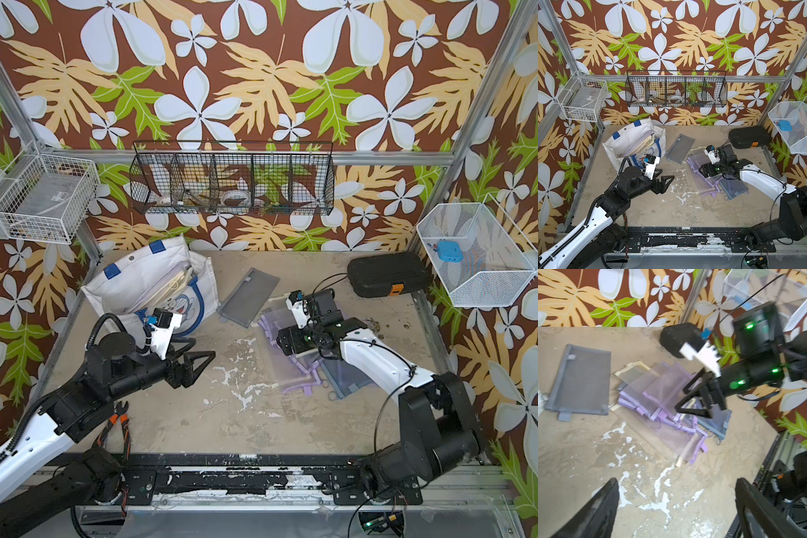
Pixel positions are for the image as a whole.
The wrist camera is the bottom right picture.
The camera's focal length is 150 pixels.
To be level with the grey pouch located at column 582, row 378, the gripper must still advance 32 cm.
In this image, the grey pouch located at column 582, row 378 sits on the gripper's left.
